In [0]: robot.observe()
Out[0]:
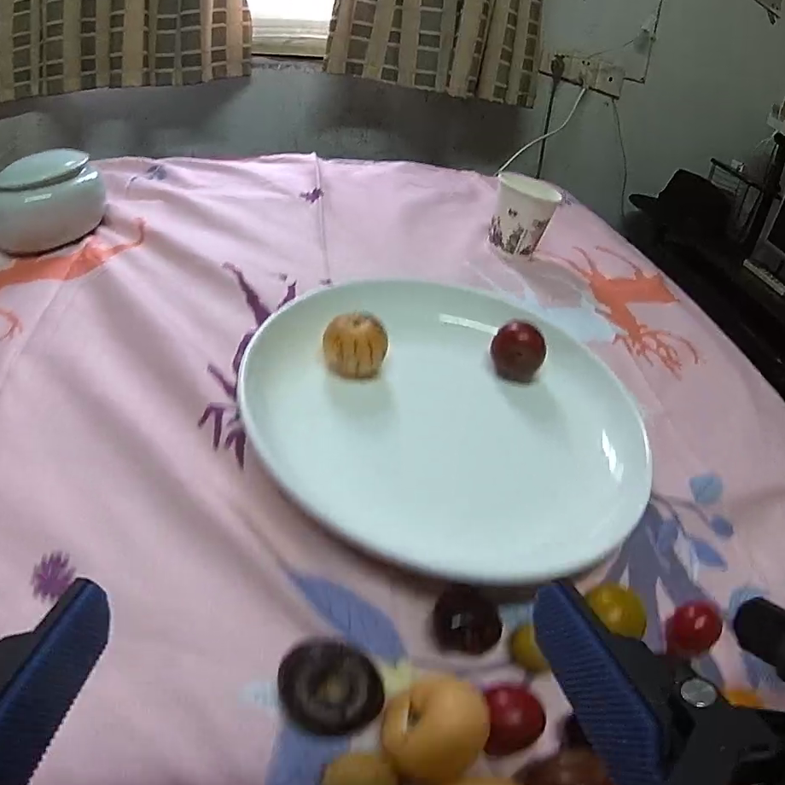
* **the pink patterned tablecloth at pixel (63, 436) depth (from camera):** 0.29 metres
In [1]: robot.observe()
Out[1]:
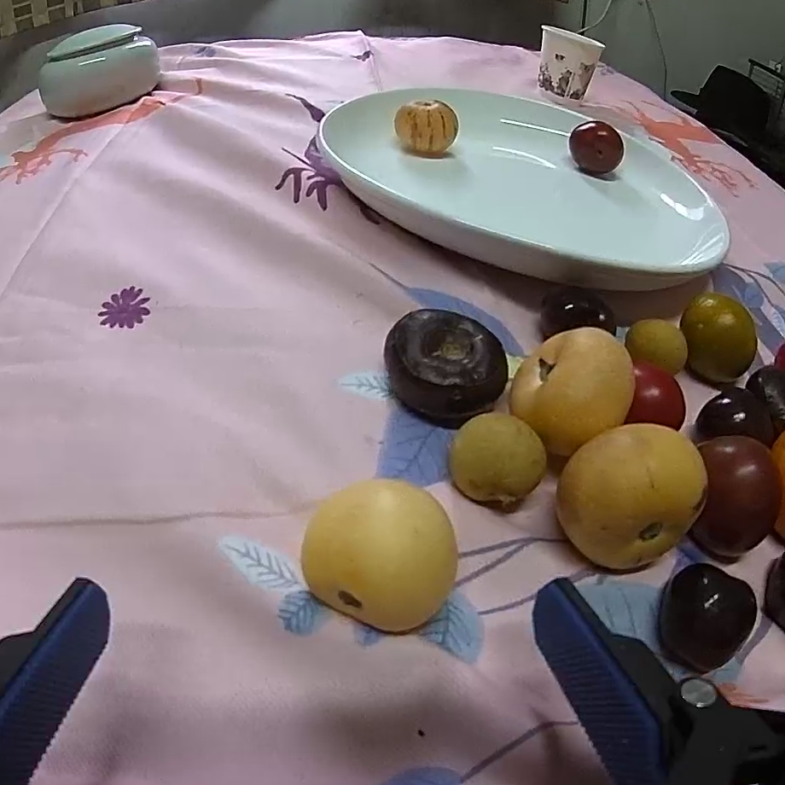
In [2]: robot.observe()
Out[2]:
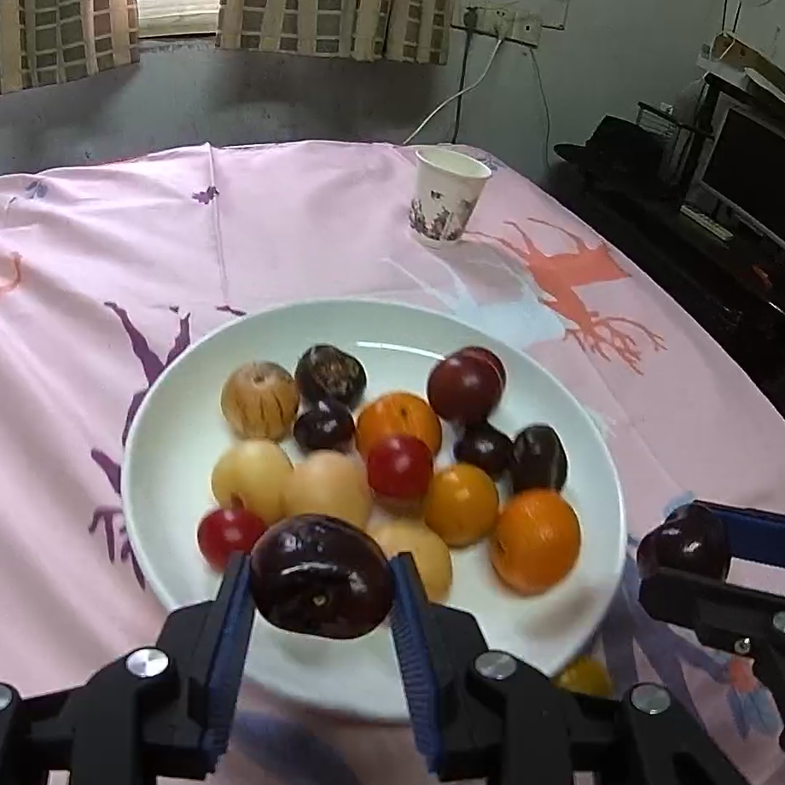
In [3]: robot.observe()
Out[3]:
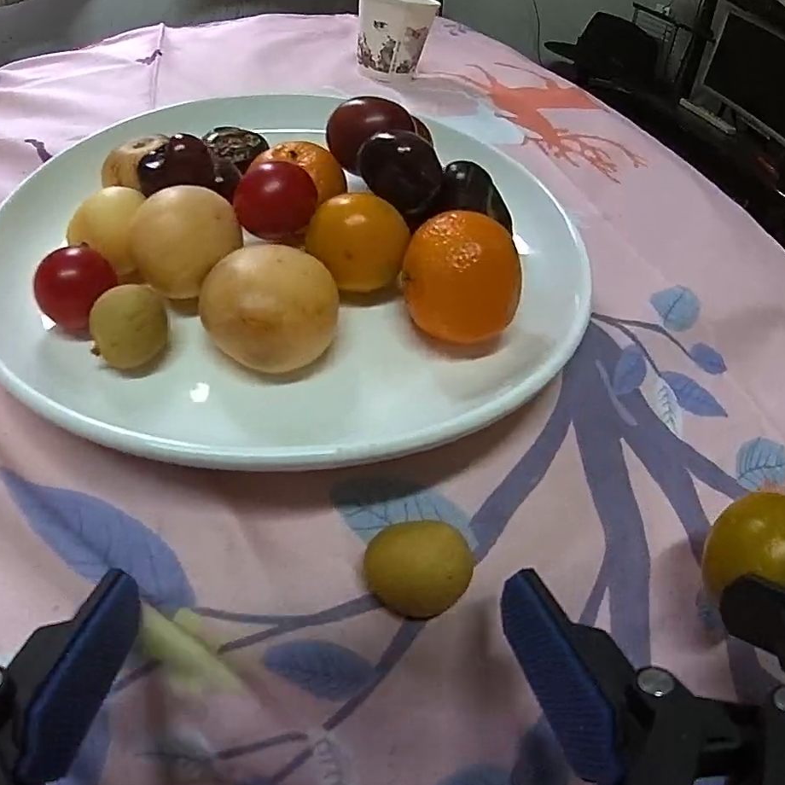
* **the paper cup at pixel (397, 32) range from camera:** 0.34 metres
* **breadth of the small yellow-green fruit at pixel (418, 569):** 0.03 metres
